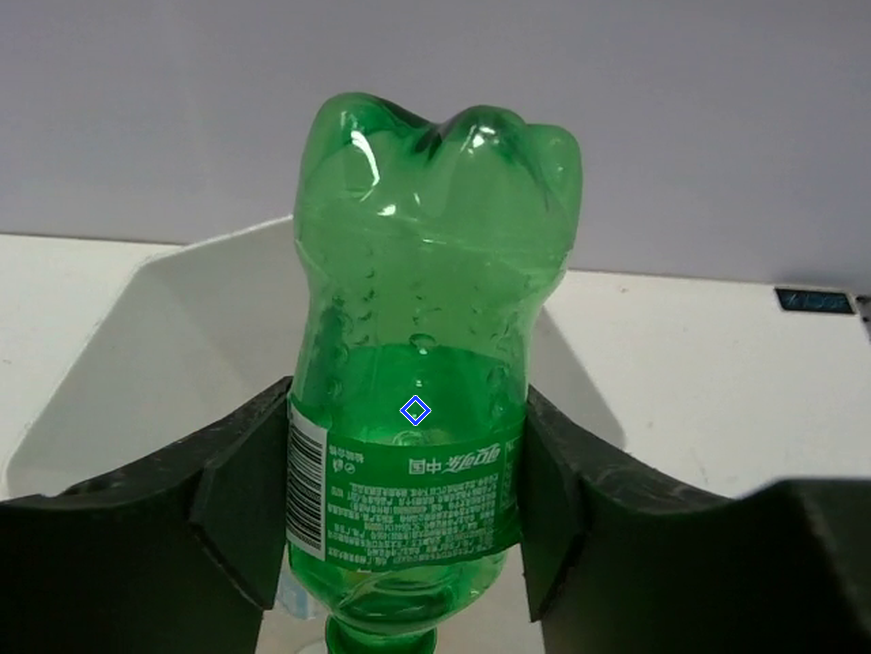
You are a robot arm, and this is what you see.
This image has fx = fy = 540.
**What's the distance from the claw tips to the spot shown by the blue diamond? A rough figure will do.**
Around 4 centimetres to the spot shown by the blue diamond.

